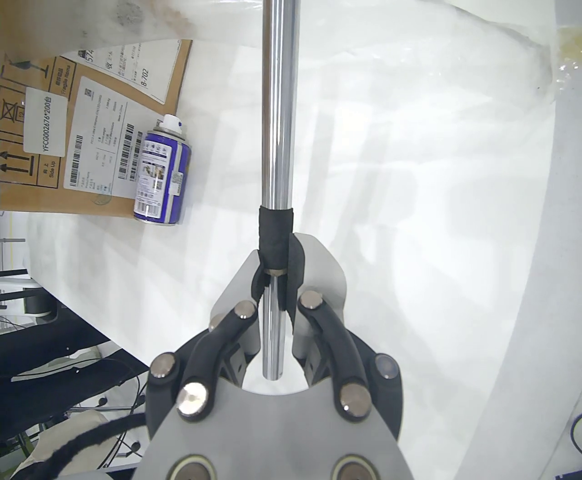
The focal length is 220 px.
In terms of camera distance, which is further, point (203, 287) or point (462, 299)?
point (203, 287)

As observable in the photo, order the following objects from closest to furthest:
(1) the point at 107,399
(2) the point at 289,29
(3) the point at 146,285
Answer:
1. (2) the point at 289,29
2. (3) the point at 146,285
3. (1) the point at 107,399

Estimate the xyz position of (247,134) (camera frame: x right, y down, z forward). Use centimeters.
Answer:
(-3.9, -11.0, 21.9)

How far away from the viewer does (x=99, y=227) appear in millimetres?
362

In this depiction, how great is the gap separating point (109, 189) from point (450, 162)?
12.51 inches

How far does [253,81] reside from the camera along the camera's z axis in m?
0.211

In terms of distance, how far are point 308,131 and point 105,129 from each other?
0.676 ft

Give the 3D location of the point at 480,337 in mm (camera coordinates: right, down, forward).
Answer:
(133, 64, 142)

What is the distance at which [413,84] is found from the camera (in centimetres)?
15.1

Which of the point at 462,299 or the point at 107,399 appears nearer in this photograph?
the point at 462,299

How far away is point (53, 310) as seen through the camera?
1230mm

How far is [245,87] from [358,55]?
11.2cm

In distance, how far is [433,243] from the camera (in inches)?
6.00

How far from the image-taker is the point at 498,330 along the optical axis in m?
0.137

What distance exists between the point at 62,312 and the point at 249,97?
1744 millimetres

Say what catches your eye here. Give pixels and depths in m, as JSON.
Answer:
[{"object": "shiny metal rod", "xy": [278, 104], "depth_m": 0.088}, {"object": "blue spray can", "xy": [163, 177], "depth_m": 0.235}]

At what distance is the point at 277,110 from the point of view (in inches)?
3.49

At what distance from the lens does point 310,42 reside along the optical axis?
0.183m
